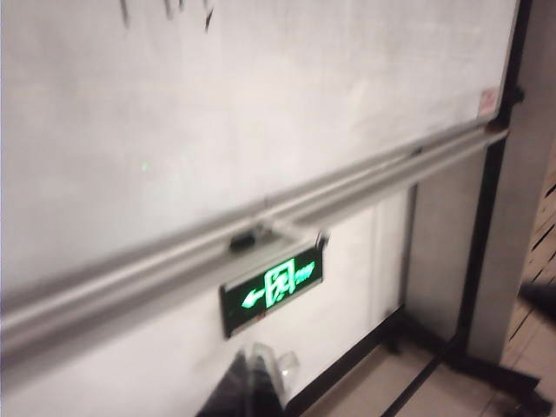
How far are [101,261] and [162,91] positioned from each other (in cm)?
18.6

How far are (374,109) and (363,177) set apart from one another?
0.382 feet

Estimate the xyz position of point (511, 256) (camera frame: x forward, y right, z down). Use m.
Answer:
(1.190, 0.678, 0.142)

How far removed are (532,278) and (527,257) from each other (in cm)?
16.2

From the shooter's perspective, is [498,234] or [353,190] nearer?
[353,190]

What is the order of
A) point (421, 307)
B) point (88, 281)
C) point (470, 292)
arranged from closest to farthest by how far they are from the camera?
point (88, 281) < point (470, 292) < point (421, 307)

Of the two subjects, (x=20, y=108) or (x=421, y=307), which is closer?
(x=20, y=108)

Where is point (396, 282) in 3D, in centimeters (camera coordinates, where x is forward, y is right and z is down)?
(145.5, 41.0, 27.0)

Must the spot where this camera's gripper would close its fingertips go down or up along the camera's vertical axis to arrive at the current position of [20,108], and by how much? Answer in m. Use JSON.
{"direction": "up", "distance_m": 0.119}

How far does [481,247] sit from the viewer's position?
1.25m

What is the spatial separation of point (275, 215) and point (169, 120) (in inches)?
8.32

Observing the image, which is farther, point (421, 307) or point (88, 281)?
point (421, 307)

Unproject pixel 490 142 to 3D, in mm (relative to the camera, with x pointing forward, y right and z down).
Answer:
(915, 473, -156)

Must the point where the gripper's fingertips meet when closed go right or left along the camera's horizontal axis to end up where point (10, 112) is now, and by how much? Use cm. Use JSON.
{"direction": "left", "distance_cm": 20.9}

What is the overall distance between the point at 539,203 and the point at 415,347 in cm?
78.2

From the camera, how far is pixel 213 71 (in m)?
0.43

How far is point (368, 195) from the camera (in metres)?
0.64

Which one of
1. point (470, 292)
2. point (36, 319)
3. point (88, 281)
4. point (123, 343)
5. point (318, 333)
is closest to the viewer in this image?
point (36, 319)

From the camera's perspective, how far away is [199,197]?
469 millimetres

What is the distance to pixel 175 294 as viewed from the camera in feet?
1.38

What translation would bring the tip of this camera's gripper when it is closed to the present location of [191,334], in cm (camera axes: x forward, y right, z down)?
(43.6, -11.7, 13.1)

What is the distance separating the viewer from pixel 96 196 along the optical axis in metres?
0.38

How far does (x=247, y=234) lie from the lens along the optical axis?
51.9 centimetres

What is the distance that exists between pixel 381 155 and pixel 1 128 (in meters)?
0.58

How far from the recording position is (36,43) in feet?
1.02

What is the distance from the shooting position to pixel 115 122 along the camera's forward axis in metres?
0.37

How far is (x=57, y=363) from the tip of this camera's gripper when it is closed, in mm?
320
